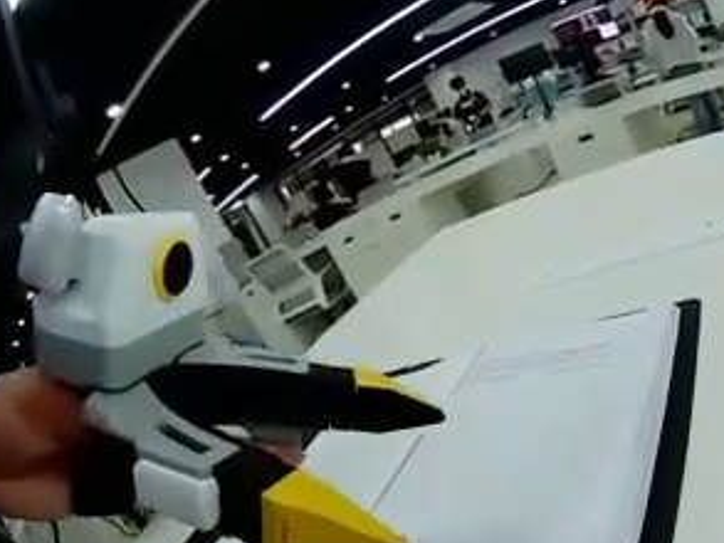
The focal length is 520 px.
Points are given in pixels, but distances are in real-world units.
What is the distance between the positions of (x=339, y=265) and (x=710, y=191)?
275.1 cm

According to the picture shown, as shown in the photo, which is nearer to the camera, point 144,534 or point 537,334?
point 537,334

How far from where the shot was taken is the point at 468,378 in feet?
1.414

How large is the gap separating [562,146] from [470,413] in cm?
224.3

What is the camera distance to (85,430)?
0.188m

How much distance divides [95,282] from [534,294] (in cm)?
47.2

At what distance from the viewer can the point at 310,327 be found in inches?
142.81

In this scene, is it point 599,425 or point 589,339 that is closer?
point 599,425

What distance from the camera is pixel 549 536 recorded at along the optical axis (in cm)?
21.3

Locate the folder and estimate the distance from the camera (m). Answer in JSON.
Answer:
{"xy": [530, 502], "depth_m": 0.246}

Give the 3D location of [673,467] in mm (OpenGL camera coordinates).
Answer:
(156, -96, -216)

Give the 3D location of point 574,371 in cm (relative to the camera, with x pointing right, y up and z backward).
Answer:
(15.0, -6.9, -34.4)

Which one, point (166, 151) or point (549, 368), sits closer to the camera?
point (549, 368)

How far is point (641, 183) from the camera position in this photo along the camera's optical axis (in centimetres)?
76.5

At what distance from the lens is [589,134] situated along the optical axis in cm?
221.7

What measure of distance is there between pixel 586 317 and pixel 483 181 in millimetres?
3220

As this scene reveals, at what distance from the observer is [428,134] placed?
19.275 feet

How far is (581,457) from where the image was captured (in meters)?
0.254
